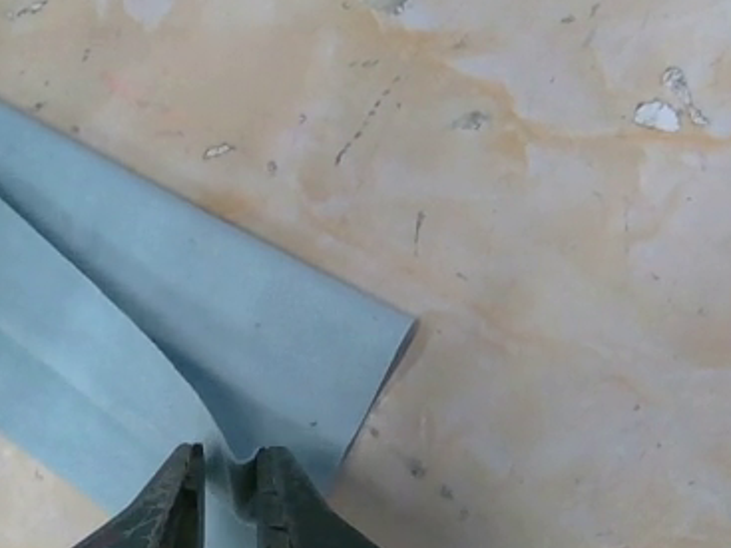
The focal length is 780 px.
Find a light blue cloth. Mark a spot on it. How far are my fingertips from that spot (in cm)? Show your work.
Where the fingertips would meet: pixel (231, 463), depth ~ 14.9 cm
Light blue cloth: pixel (94, 311), depth ~ 16.5 cm
Forward = object depth - fingertip depth = 16.5 - 14.9 = 1.6 cm
Right of the fingertips ~ -2.9 cm
Down from the fingertips ~ -3.0 cm
Straight-line distance = sqrt(forward**2 + right**2 + down**2) = sqrt(1.6**2 + (-2.9)**2 + (-3.0)**2) = 4.5 cm
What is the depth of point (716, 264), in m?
0.138
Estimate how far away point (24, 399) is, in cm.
17.3
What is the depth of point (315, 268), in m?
0.157
